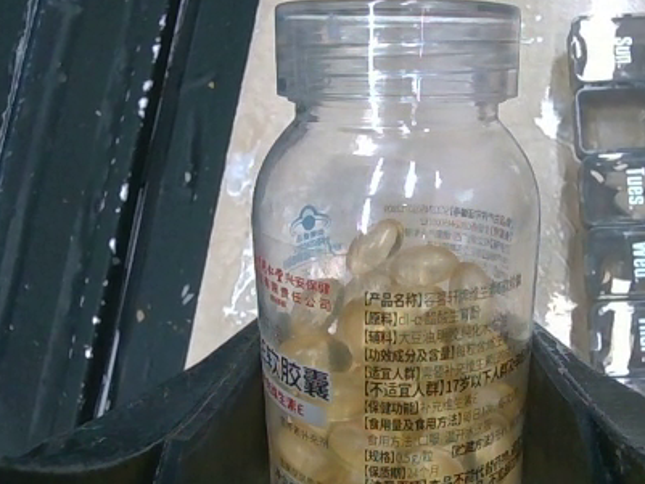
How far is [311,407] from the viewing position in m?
0.10

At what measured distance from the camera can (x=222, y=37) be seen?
0.30 m

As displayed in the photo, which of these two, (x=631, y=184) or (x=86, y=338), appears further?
(x=86, y=338)

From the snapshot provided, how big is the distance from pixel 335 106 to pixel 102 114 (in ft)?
0.76

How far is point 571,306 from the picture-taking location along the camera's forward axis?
9.76 inches

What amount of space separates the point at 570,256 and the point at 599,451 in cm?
18.5

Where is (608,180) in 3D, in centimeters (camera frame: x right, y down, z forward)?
(10.9, -2.4, 23.1)

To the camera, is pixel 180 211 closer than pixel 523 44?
No

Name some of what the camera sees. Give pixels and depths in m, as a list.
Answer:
- containers (632, 235): 0.225 m

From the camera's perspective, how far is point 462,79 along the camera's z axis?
90mm

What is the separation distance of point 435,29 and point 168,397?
0.07 meters

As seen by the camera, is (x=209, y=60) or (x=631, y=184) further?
(x=209, y=60)

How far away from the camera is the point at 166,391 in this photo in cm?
9.9

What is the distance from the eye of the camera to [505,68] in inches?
3.74

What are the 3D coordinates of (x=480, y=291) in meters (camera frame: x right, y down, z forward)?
(0.025, 0.008, 0.097)

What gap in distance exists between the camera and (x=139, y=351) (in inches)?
11.78

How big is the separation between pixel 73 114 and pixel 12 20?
5.5 cm

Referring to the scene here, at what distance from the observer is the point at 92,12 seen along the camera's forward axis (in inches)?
12.10
